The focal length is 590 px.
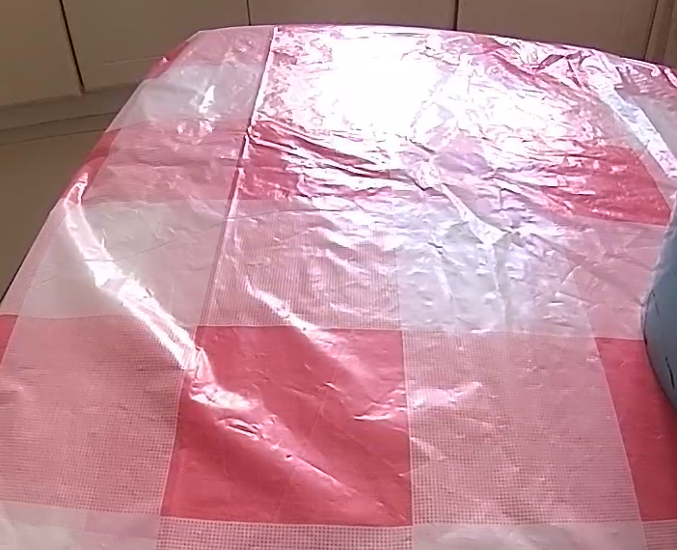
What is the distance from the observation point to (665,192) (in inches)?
8.47

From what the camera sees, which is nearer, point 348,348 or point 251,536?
point 251,536

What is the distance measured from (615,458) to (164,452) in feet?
0.35

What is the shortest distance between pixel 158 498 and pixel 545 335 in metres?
0.11

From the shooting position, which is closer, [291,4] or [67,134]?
[291,4]

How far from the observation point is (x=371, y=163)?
0.704 ft

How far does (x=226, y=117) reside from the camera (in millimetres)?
240

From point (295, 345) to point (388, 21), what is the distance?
1.00m

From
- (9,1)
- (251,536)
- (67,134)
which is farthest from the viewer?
(67,134)

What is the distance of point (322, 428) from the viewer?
0.13 metres

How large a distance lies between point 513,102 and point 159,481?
0.22m

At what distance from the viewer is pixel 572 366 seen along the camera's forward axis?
14.8 cm

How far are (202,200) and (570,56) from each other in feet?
0.76

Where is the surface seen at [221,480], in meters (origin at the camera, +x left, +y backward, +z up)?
(0.026, -0.122, -0.044)

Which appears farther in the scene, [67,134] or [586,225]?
[67,134]

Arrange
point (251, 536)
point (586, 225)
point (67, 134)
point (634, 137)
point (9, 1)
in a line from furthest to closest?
point (67, 134)
point (9, 1)
point (634, 137)
point (586, 225)
point (251, 536)

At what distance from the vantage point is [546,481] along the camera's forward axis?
0.402 ft

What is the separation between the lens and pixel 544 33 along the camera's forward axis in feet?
3.25

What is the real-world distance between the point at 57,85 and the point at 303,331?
3.981 feet

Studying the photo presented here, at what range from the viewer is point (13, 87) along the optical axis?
112.1 cm

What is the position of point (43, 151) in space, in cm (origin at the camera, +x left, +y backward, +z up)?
(60.0, -111.3, 28.4)

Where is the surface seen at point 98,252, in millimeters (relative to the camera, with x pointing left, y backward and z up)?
(75, -177, 10)

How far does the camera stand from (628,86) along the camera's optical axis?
28.6cm
